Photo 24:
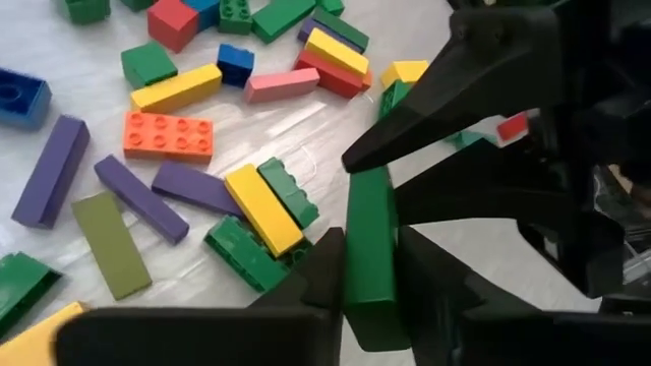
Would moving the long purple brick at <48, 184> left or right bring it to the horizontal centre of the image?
right
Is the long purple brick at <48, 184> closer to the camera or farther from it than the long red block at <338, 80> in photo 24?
closer
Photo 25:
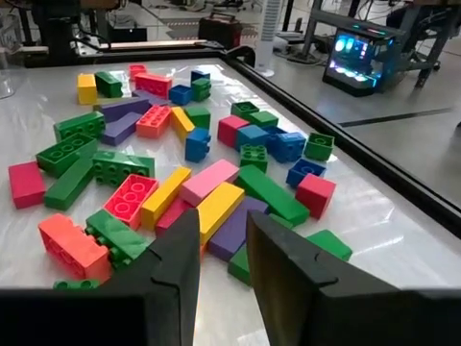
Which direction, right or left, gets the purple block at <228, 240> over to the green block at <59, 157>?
left
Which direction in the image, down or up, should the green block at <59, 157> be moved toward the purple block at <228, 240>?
down
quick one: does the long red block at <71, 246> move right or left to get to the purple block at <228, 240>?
right
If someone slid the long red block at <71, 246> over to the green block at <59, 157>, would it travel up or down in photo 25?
up
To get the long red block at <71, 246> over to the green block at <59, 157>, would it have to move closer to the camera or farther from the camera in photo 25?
farther
